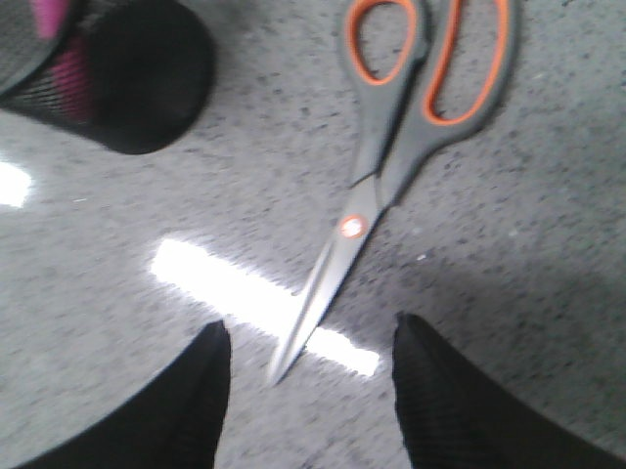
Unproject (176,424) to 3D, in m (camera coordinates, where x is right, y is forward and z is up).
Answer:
(-0.021, 0.072, -0.030)

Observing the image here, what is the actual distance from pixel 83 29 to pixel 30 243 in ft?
0.462

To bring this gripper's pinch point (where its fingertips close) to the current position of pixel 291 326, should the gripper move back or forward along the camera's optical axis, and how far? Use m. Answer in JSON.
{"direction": "forward", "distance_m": 0.101}

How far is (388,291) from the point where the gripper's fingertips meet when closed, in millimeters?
101

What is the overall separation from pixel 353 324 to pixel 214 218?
0.278ft

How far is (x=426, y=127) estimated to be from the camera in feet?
0.668

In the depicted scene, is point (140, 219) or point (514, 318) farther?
point (140, 219)

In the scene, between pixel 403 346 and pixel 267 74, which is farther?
pixel 267 74

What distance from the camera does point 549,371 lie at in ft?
0.642

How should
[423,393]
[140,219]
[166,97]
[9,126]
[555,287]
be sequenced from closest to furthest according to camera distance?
[423,393], [555,287], [166,97], [140,219], [9,126]

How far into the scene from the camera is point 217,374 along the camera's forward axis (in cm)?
9.7

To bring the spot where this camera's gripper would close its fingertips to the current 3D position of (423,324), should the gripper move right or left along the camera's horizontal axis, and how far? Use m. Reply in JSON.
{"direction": "right", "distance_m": 0.023}

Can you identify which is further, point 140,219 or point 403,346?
point 140,219

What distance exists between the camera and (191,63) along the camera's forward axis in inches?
8.91

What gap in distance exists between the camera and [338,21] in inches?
8.68

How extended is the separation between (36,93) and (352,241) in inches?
5.25

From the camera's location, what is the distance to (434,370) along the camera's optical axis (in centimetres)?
8.7

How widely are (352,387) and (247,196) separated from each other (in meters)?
0.101

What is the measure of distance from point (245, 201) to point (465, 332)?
11.7 cm

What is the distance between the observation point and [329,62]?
228 mm

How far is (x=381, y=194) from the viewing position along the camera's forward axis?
0.211m

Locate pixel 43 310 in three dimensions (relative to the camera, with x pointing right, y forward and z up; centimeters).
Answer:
(-14.3, 25.3, -4.5)

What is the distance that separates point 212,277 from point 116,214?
63 mm

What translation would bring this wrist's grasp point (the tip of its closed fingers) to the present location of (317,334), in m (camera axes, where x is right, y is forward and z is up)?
(0.000, 0.102, -0.019)

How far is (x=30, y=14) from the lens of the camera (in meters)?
0.158

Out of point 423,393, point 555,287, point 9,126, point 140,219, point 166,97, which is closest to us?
point 423,393

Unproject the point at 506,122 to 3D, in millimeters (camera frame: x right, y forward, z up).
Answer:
(81, 207, 44)
